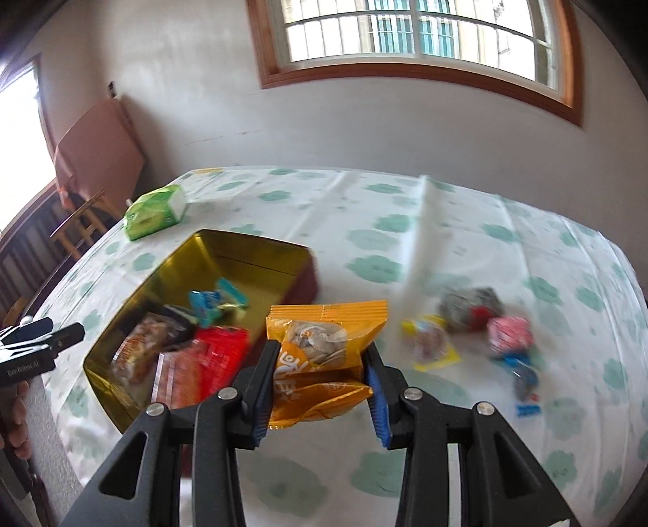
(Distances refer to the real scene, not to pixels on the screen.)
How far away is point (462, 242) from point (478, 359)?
0.173m

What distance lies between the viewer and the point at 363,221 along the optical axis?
0.350 metres

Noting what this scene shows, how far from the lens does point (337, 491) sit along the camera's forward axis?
0.129 m

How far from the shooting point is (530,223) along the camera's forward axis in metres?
0.314

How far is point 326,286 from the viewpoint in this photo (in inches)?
10.61

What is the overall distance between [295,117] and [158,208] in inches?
37.56

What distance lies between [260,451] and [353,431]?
0.243 feet

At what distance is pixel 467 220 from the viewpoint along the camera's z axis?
0.328 metres

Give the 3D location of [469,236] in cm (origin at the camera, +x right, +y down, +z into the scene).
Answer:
(21.2, -6.2, 30.2)

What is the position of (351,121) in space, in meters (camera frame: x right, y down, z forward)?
(0.145, -0.725, 0.961)

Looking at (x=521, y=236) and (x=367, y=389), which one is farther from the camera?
(x=521, y=236)

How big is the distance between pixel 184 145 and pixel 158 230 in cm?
150.0

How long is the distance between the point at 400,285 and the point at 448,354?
0.098m

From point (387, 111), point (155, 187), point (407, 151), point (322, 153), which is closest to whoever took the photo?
point (387, 111)

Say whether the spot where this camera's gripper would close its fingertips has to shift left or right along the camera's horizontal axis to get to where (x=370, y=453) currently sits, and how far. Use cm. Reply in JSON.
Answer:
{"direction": "right", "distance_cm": 3.6}

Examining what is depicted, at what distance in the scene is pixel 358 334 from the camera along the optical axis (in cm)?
10.2

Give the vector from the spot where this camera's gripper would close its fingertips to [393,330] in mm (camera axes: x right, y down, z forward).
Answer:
(68, 9, 91)

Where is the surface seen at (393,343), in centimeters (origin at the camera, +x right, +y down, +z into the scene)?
(6.5, 5.6, 21.0)

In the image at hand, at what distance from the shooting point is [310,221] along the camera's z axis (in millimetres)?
363

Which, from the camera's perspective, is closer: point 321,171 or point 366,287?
point 366,287

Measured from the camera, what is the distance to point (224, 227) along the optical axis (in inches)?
15.26

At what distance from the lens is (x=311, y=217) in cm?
37.0

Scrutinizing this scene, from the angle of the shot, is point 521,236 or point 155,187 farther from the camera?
point 155,187

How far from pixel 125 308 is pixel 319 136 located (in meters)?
1.154

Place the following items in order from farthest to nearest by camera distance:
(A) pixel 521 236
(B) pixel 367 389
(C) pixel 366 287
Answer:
1. (A) pixel 521 236
2. (C) pixel 366 287
3. (B) pixel 367 389

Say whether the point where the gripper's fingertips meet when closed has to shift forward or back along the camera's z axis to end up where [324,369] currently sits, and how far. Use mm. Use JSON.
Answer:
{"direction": "back", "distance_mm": 35}

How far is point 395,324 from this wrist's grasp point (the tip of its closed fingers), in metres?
0.117
